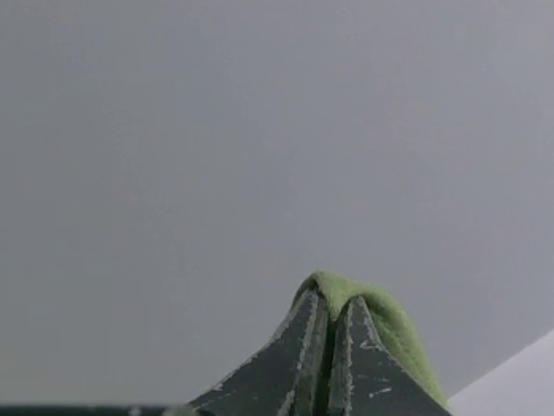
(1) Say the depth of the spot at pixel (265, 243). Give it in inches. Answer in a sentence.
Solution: The spot at pixel (265, 243) has a depth from the camera of 23.9 inches.
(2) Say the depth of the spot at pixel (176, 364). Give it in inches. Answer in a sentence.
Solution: The spot at pixel (176, 364) has a depth from the camera of 27.5 inches.
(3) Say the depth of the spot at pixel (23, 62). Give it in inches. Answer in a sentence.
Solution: The spot at pixel (23, 62) has a depth from the camera of 17.0 inches.
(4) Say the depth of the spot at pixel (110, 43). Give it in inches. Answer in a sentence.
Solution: The spot at pixel (110, 43) has a depth from the camera of 17.3 inches.
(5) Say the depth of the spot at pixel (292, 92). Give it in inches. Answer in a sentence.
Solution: The spot at pixel (292, 92) has a depth from the camera of 19.7 inches.
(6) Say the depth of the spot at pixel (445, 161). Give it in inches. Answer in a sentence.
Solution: The spot at pixel (445, 161) has a depth from the camera of 23.5 inches.
